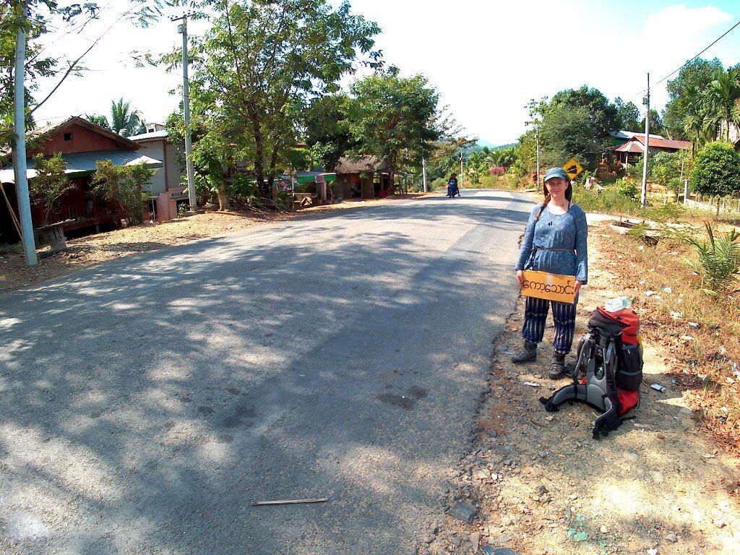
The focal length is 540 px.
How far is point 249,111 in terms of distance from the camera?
19234 millimetres

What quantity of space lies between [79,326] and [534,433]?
16.9 feet

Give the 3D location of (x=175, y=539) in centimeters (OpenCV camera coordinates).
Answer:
(-105, 142, 292)

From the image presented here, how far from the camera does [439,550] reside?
2887 mm

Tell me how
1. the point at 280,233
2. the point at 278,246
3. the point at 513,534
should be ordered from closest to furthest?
the point at 513,534 < the point at 278,246 < the point at 280,233

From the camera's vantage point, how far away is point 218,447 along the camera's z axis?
3734 mm

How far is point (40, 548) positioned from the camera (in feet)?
9.32

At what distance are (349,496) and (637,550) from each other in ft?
5.25

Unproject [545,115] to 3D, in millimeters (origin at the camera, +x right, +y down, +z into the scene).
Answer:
(18459, -17019, 56625)

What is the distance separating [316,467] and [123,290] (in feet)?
18.4

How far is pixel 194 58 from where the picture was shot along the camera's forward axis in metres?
18.5

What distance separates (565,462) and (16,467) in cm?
362

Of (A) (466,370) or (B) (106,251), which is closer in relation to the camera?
(A) (466,370)

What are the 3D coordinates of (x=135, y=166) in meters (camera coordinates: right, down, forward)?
(-8.04, -3.80, 18.52)

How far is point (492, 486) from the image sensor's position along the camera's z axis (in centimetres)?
340

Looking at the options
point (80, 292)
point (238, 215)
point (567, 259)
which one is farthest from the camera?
point (238, 215)

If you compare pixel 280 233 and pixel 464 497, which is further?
pixel 280 233

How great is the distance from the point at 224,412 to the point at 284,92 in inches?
667

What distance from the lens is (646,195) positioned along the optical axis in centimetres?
3344

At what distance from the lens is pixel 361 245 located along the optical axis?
35.9ft

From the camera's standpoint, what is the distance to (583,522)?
3.08 meters

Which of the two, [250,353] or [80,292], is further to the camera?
[80,292]

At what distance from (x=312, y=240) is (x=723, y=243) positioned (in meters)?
7.53
